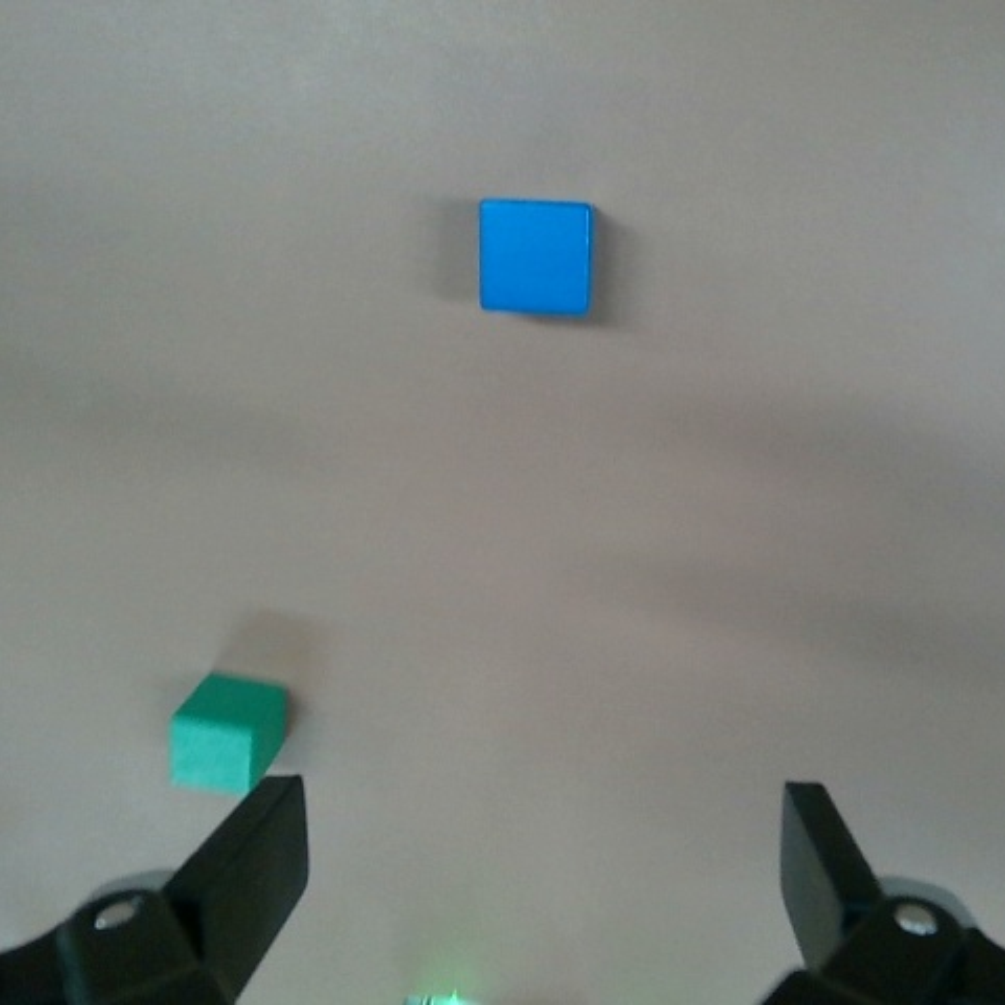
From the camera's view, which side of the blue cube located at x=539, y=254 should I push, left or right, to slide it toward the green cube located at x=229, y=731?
right

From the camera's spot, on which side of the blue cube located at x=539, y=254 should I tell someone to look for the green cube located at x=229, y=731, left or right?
left

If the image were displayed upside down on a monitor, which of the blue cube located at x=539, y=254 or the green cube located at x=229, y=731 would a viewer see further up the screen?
the green cube

